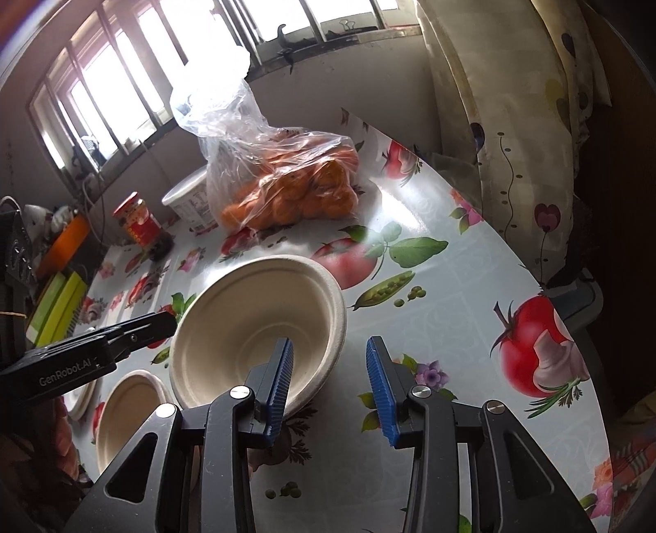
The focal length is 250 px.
the spot at pixel (x=506, y=122) or the spot at pixel (x=179, y=212) farther away:
spot at pixel (x=179, y=212)
the spot at pixel (x=220, y=156) or the spot at pixel (x=141, y=202) farther away:
spot at pixel (x=141, y=202)
the spot at pixel (x=177, y=146) or the spot at pixel (x=480, y=412) farther away:
spot at pixel (x=177, y=146)
estimated depth of the spot at pixel (x=191, y=425) (m):
0.06
distance between the spot at pixel (x=141, y=202) and the spot at pixel (x=191, y=425) (m):
0.47
